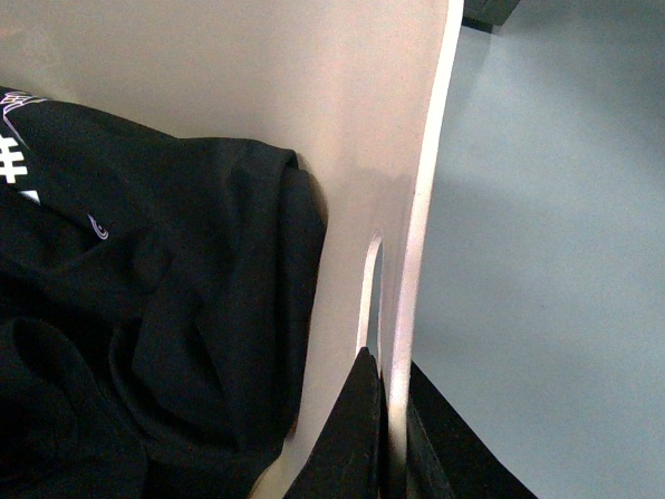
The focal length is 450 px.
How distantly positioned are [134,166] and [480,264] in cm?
35.1

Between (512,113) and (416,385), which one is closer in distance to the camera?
(416,385)

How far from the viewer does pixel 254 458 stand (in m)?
0.196

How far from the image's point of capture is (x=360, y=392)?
7.8 centimetres

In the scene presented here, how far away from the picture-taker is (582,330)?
0.457 metres

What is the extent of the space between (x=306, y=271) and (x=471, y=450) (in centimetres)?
14.2

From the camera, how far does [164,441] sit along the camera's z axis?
7.81 inches

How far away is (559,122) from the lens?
517 millimetres

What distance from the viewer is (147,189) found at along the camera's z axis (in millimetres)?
204

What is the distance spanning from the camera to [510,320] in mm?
446

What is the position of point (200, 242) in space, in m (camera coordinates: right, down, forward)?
(-0.060, -0.003, 0.202)

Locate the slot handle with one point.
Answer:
(369,281)

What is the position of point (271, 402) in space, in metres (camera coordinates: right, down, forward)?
(-0.027, 0.068, 0.195)

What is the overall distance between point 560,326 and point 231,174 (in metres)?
0.390

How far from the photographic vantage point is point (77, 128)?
8.48 inches

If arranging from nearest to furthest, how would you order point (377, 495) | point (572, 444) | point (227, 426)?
1. point (377, 495)
2. point (227, 426)
3. point (572, 444)

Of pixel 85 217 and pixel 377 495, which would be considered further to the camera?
pixel 85 217

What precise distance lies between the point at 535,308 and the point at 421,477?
43.1cm
